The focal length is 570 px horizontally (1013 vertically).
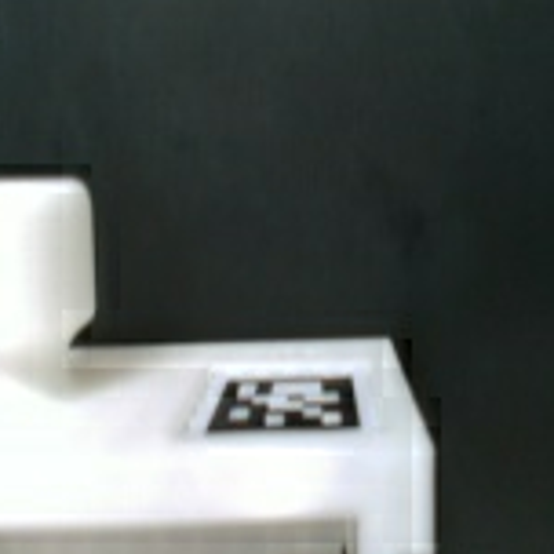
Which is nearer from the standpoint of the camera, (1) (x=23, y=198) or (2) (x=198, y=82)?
(1) (x=23, y=198)

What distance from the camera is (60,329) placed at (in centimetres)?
7.3

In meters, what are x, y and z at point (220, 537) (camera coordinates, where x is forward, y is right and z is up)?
(0.094, -0.009, -0.024)

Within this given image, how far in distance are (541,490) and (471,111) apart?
0.043 metres

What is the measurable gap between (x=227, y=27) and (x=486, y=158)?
50 mm

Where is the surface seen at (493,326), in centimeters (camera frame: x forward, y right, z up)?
(10.5, 4.1, -0.5)

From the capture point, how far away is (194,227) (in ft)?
0.370

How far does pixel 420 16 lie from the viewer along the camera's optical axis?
0.104 metres

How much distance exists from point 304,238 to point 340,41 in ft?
0.071

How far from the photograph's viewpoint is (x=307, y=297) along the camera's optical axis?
110 mm

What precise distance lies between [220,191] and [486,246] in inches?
1.99

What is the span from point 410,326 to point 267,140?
33 mm

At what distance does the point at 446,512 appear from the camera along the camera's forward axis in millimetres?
108

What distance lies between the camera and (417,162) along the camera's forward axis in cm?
10.5

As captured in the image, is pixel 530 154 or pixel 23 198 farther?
pixel 530 154

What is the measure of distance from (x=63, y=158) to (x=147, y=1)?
0.078 feet

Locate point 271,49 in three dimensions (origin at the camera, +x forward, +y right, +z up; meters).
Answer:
(0.109, -0.001, 0.024)

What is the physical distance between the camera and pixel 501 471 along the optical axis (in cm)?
10.6

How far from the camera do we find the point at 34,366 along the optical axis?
0.239 ft

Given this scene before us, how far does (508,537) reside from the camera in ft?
0.350
